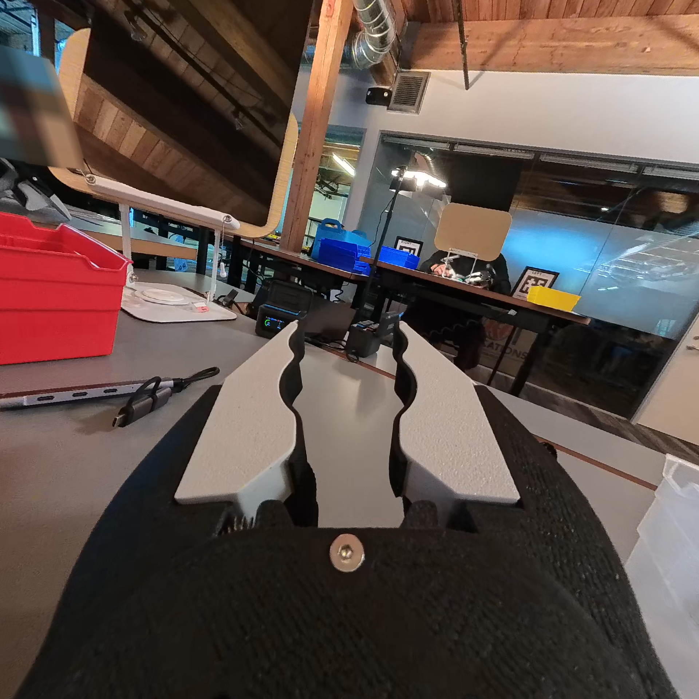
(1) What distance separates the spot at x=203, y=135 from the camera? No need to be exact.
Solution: approx. 0.5 m
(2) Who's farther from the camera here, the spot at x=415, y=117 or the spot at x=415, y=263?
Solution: the spot at x=415, y=117
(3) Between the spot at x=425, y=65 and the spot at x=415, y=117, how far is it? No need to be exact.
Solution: approx. 0.5 m
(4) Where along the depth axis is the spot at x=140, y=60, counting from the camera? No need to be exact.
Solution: approx. 0.4 m
